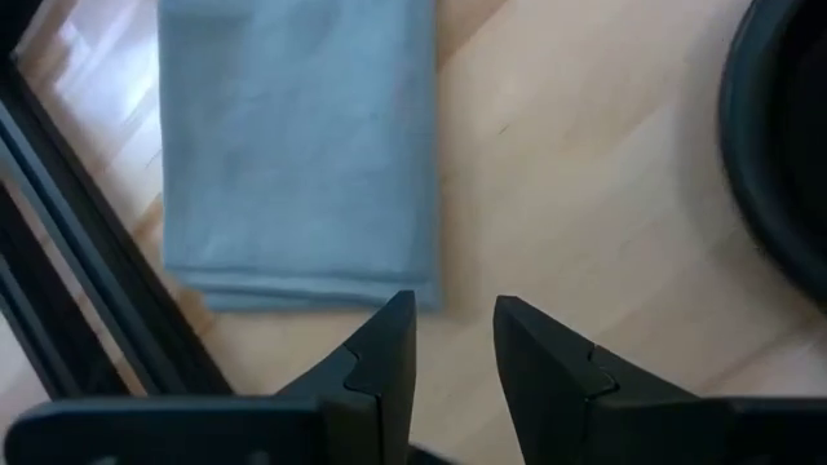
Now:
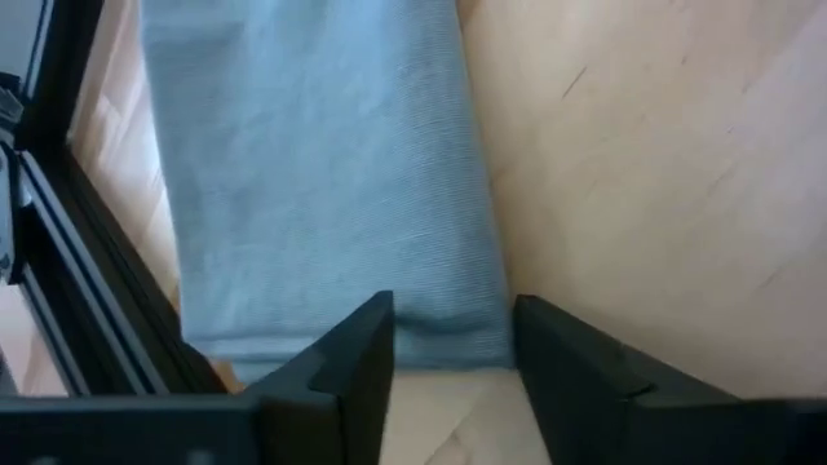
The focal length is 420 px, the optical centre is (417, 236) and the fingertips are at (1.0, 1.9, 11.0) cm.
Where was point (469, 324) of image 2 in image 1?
[410, 276]
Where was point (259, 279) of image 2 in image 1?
[240, 228]
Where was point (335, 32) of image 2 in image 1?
[340, 46]
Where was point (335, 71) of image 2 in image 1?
[334, 76]
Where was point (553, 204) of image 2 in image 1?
[476, 205]
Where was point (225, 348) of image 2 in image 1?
[202, 278]
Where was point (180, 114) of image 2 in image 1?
[185, 77]
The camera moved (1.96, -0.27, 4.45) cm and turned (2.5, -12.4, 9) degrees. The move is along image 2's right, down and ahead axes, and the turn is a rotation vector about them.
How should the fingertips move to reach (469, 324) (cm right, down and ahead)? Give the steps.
Same point in image 1: (410, 276)
Lens distortion: small
Without the rotation = (410, 276) rotated by (-2.5, 12.4, -9) degrees = (510, 289)
Parallax in x = 510 - 469 = 41 px
Pixels from centre = 510 - 417 = 93 px
Depth = (focal length × move right - pixels from centre × move ahead) / parallax = (420 × 1.96 - 93 × 4.45) / 41 = (823.2 - 413.85) / 41 = 409.35 / 41 = 10.0 cm
Right of the camera = (x - centre x) × depth / focal length = (469 - 417) × 10.0 / 420 = 1.2 cm
Down from the camera = (y - centre y) × depth / focal length = (324 - 236) × 10.0 / 420 = 2.1 cm
Offset = (right, down, depth) - fingertips = (1.2, 2.1, 10.0) - (1.0, 1.9, 11.0) = (0.2, 0.2, -1.0) cm
Is that point where the fingertips would close? yes
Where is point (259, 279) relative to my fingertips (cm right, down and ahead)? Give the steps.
Same point in image 1: (240, 228)
Lens distortion: small
Without the rotation = (240, 228) rotated by (-2.5, 12.4, -9) degrees = (341, 265)
Parallax in x = 341 - 259 = 82 px
Pixels from centre = 341 - 417 = -76 px
Depth = (focal length × move right - pixels from centre × move ahead) / parallax = (420 × 1.96 - (-76) × 4.45) / 82 = (823.2 - (-338.2)) / 82 = 1161.4 / 82 = 14.2 cm
Right of the camera = (x - centre x) × depth / focal length = (259 - 417) × 14.2 / 420 = -5.3 cm
Down from the camera = (y - centre y) × depth / focal length = (279 - 236) × 14.2 / 420 = 1.5 cm
Offset = (right, down, depth) - fingertips = (-5.3, 1.5, 14.2) - (1.0, 1.9, 11.0) = (-6.3, -0.4, 3.2) cm
Is that point where the fingertips would close? no
